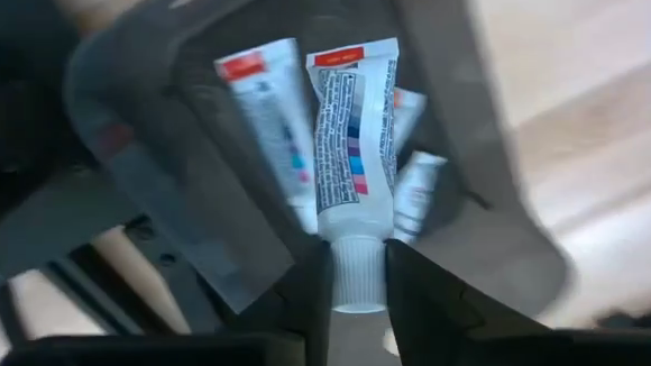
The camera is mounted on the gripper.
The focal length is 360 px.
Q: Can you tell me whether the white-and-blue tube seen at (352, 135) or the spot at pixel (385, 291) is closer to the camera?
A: spot at pixel (385, 291)
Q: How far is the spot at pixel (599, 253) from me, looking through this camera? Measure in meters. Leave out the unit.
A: 0.300
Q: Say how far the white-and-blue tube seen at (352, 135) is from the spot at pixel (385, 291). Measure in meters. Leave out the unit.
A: 0.049
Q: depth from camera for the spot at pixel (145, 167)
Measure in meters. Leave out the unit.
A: 0.187
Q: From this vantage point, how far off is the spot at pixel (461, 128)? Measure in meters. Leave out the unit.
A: 0.226
